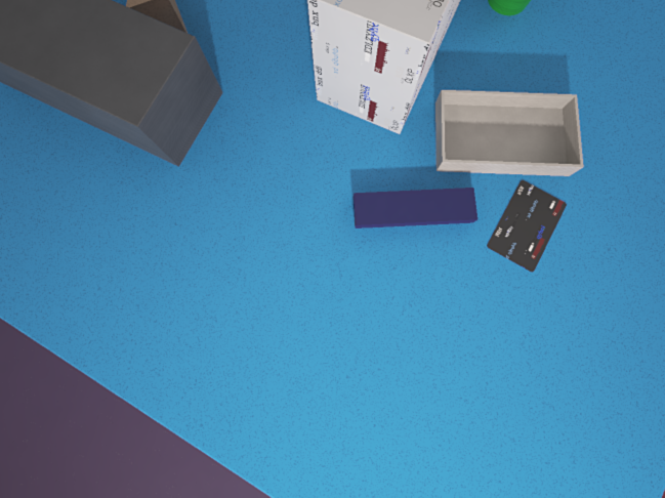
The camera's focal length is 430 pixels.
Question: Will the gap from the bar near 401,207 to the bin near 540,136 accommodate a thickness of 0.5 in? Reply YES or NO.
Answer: YES.

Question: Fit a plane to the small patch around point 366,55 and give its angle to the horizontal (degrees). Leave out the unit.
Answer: 90

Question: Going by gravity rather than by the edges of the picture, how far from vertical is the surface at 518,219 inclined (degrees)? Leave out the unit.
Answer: 90

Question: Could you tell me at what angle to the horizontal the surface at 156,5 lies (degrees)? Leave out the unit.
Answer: 89

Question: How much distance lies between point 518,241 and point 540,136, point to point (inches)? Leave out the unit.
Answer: 4.8

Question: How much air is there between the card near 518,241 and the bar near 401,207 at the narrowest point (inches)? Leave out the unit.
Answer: 0.9

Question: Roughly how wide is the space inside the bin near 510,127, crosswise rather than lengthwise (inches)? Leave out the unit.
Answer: 3.0

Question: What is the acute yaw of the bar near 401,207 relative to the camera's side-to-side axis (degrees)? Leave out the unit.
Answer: 3

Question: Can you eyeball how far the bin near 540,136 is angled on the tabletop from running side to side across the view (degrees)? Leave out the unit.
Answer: 2

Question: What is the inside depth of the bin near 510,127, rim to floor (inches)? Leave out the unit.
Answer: 1.0

